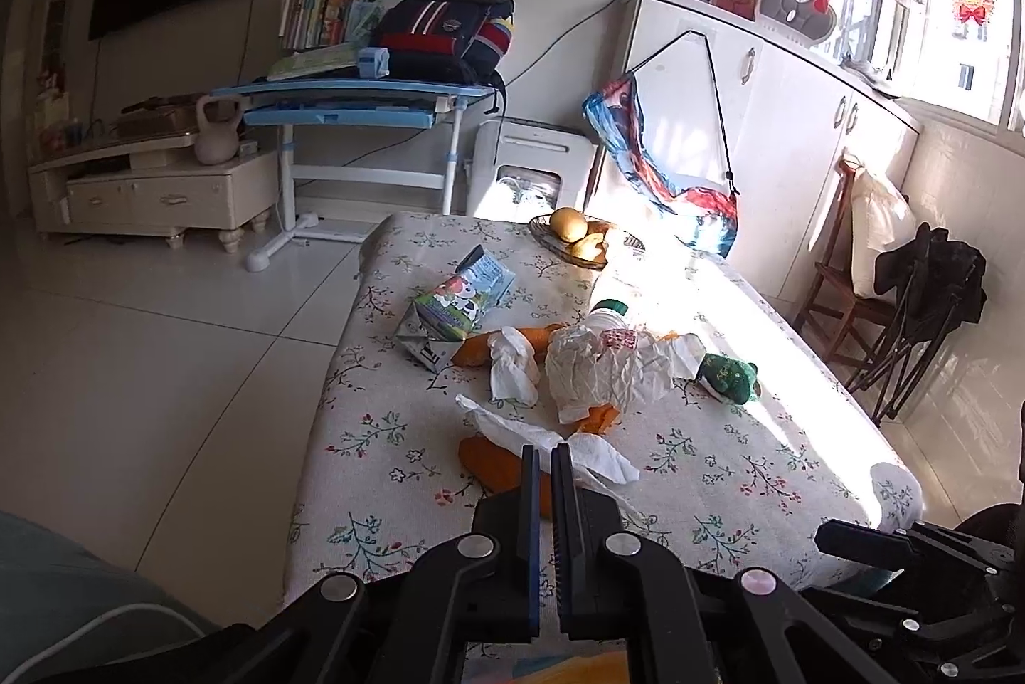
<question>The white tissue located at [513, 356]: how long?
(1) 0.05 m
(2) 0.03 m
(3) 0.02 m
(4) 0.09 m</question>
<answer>1</answer>
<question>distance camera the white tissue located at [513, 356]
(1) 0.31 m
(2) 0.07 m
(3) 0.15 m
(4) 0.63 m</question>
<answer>1</answer>
